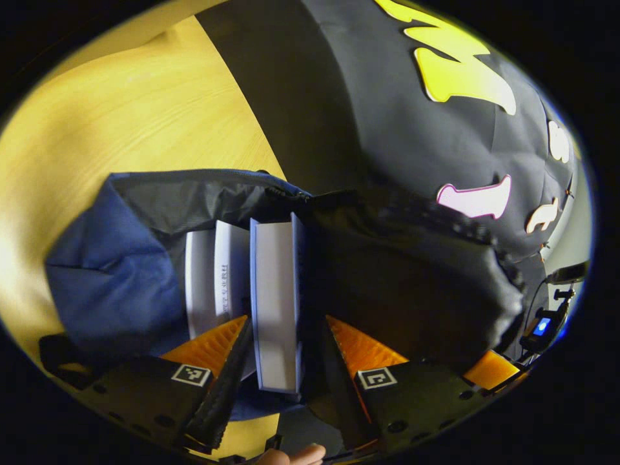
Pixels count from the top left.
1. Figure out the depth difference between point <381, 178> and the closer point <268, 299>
30.5 centimeters
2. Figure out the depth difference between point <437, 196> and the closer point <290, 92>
16.6 centimeters
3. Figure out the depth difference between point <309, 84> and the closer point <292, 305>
13.9 centimeters
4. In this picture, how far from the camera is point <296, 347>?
10.9 centimeters
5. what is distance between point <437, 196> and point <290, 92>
42.5 centimeters
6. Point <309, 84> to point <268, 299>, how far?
35.7 centimeters
